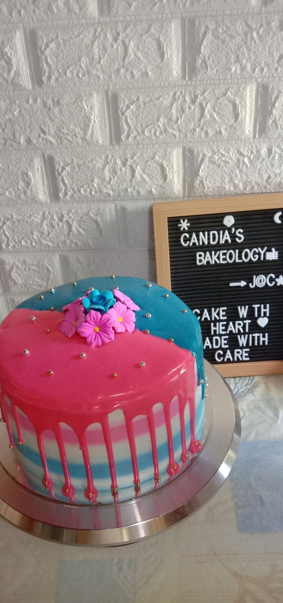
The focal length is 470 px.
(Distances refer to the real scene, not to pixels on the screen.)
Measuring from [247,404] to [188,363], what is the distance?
385mm

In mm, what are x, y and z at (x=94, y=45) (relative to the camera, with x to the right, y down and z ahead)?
(-89, -482, 885)

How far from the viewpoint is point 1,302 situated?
47.3 inches

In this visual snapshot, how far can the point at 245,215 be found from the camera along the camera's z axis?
1017mm

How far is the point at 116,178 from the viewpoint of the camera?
1018 millimetres

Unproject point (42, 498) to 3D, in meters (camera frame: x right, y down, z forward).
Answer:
(-0.16, 0.33, 0.78)

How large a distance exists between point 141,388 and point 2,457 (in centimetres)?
36

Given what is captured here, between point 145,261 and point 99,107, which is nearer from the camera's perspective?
point 99,107

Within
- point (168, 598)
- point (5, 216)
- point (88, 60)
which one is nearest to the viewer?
point (168, 598)

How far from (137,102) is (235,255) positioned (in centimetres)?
38

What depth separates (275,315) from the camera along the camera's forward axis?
1104 millimetres

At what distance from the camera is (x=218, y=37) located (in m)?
0.88

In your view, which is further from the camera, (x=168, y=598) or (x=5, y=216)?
(x=5, y=216)

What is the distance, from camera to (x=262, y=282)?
107cm

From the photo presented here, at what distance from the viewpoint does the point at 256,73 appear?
35.7 inches

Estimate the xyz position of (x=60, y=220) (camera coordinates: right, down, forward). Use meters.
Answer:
(-0.18, -0.18, 1.07)

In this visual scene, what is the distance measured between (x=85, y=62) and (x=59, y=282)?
0.49 metres

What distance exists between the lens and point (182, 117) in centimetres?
95

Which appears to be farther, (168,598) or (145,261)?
(145,261)

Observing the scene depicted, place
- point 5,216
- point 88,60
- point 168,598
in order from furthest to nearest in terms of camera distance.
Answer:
point 5,216 > point 88,60 > point 168,598

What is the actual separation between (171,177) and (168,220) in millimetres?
92

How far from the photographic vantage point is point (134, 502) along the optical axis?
0.76 m

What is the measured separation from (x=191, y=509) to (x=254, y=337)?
1.58ft
